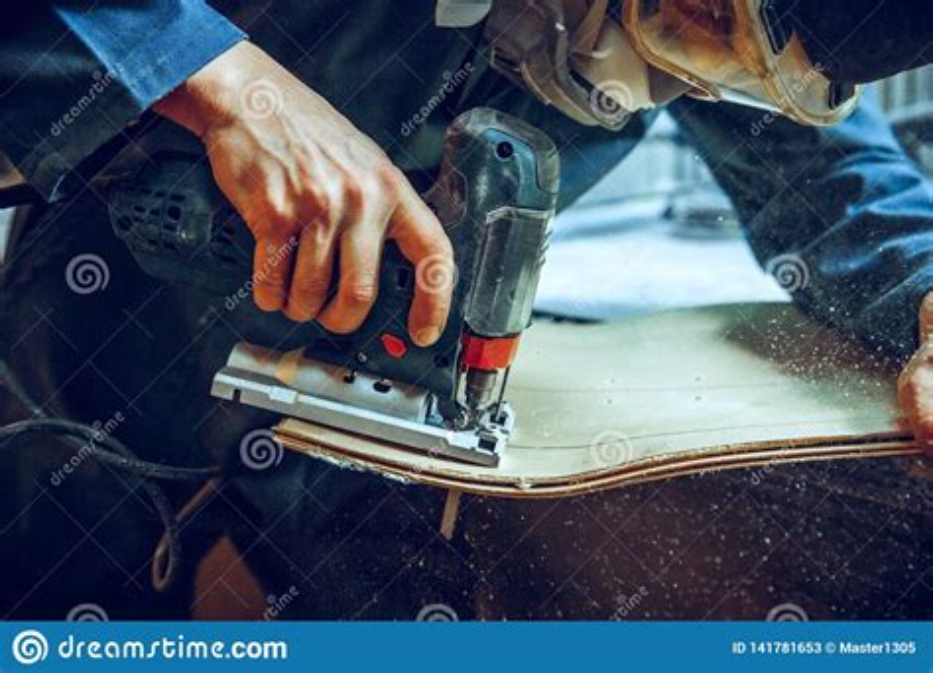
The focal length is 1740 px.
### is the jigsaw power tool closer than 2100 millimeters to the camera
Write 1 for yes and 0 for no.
1

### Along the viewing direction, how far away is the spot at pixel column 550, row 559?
About 1091 millimeters.

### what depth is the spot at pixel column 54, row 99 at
About 973 millimeters.

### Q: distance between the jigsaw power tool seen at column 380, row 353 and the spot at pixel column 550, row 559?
About 175 millimeters.

